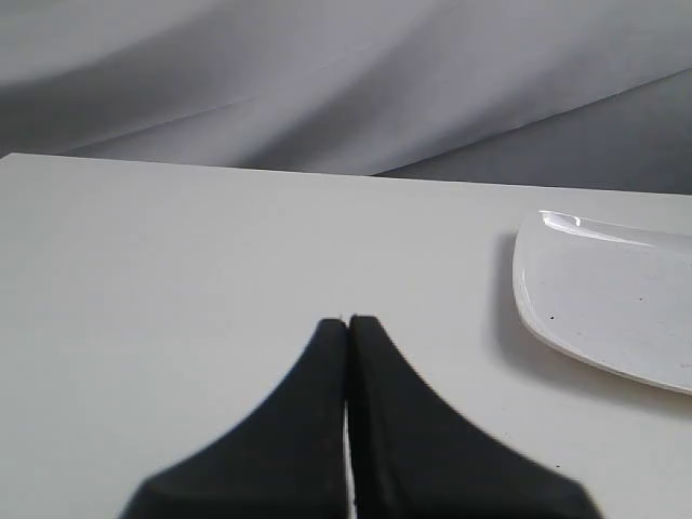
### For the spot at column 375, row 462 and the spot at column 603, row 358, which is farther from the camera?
spot at column 603, row 358

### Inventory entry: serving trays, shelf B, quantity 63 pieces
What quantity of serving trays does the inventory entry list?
63 pieces

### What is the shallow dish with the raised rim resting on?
It is resting on the table.

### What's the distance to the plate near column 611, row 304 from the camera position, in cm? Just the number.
44.2

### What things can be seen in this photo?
A white plate or tray, a pale tabletop, grey fabric behind it, and the dark gripper fingers.

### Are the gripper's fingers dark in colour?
Yes, the gripper's fingers are dark.

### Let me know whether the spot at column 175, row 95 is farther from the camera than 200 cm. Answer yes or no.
No

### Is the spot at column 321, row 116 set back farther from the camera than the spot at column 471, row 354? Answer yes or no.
Yes

